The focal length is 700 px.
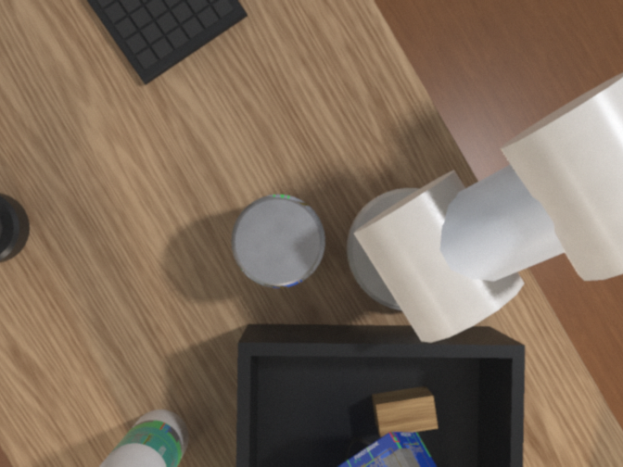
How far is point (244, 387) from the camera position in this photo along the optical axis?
2.046ft

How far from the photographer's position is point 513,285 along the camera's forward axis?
20.90 inches

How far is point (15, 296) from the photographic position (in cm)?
73.9

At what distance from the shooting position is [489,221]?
19.13 inches

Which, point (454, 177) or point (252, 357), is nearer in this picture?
point (454, 177)

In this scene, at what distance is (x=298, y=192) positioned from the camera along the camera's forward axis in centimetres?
74.2

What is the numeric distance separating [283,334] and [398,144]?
238mm

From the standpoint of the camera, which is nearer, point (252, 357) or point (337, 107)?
point (252, 357)

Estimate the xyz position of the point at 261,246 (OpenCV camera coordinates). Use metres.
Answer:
(-0.044, 0.012, 0.621)

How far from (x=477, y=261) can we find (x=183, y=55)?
0.396 meters

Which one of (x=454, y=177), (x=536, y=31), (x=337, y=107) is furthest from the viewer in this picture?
(x=536, y=31)

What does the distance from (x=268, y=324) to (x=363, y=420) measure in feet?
0.476

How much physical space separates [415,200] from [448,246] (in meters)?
0.041

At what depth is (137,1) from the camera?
0.721 meters

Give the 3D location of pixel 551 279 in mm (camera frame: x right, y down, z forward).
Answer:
(544, 104, 1567)

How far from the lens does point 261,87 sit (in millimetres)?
740

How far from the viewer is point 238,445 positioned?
624mm
